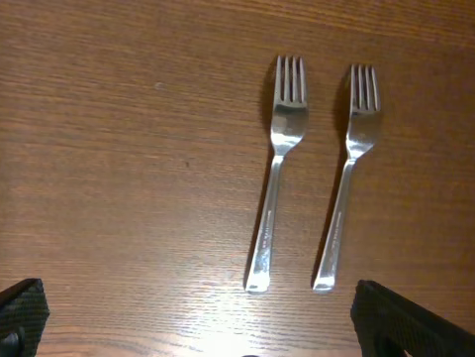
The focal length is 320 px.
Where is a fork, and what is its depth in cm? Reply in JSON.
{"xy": [290, 113], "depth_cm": 22.5}
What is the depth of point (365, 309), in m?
0.088
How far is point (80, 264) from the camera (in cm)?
24.3
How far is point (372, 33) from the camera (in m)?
0.236
